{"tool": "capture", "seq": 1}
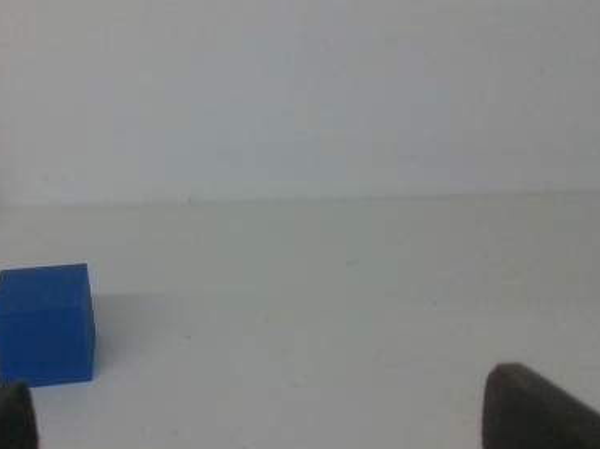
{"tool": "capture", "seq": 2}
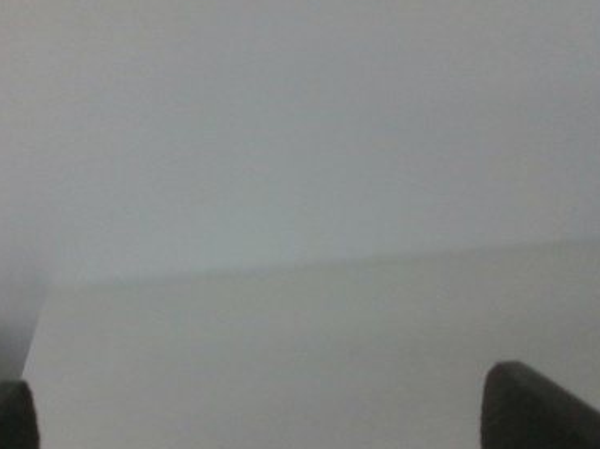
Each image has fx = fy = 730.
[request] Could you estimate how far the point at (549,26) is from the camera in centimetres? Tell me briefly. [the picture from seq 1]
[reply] Looks like 60.7 centimeters.
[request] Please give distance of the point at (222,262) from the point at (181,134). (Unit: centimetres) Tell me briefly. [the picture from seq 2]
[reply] Somewhere around 14.4 centimeters.
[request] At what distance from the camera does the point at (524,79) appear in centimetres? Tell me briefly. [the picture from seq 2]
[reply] Estimated at 63.8 centimeters.
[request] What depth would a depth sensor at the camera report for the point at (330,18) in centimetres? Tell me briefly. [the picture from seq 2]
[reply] Approximately 59.3 centimeters.
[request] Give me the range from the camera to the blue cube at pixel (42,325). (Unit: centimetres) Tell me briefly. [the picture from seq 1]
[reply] Somewhere near 39.1 centimeters.
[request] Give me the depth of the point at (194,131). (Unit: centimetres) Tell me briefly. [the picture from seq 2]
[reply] Looks like 63.7 centimeters.
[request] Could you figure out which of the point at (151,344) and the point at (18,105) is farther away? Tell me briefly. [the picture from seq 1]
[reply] That would be the point at (18,105).
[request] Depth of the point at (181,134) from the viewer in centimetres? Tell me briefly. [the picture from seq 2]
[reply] About 63.8 centimeters from the camera.
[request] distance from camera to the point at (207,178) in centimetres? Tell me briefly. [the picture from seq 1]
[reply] Depth: 64.5 centimeters.
